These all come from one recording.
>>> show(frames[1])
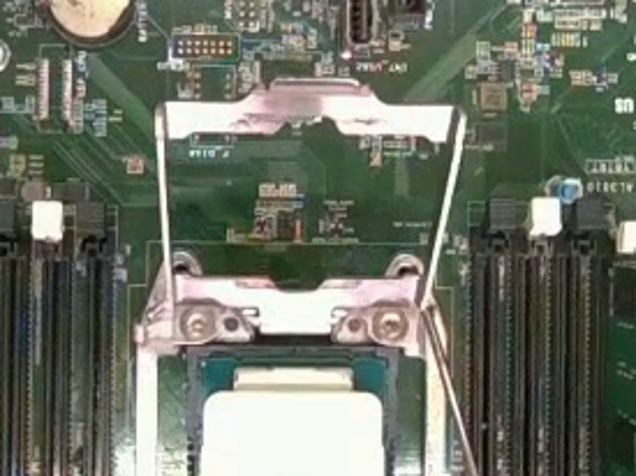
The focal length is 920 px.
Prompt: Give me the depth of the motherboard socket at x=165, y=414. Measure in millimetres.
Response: The motherboard socket at x=165, y=414 sits about 226 mm away.

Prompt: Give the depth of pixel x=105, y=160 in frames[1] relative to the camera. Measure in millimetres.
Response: About 224 mm.

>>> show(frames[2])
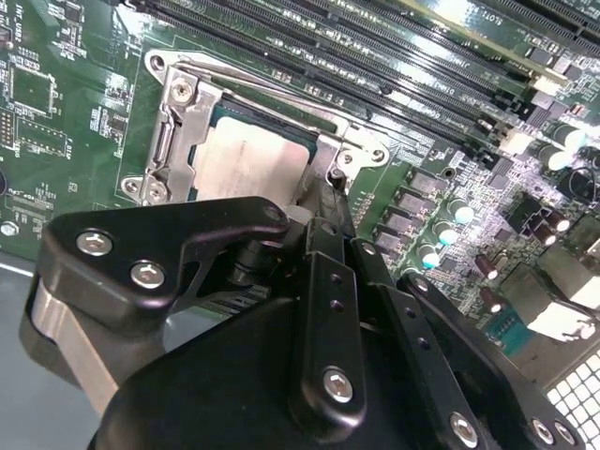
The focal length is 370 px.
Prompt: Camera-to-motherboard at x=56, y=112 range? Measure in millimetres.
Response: Roughly 153 mm from the viewpoint.

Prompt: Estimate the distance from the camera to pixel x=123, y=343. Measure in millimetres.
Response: 66 mm, roughly.

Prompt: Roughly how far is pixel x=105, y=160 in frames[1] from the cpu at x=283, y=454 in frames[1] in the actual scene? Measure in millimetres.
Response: I'd say 83 mm.

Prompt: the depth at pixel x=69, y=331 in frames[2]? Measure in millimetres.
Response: I'd say 67 mm.

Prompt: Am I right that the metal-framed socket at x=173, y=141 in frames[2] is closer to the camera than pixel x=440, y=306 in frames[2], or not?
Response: No.

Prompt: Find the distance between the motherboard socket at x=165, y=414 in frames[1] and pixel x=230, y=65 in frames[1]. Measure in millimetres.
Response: I'd say 88 mm.

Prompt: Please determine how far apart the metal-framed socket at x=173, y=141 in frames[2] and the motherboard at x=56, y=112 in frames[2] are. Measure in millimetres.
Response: Roughly 51 mm.

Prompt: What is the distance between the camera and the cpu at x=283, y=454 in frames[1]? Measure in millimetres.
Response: It's roughly 221 mm from the lens.

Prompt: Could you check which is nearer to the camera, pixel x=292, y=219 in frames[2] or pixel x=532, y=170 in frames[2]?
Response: pixel x=292, y=219 in frames[2]

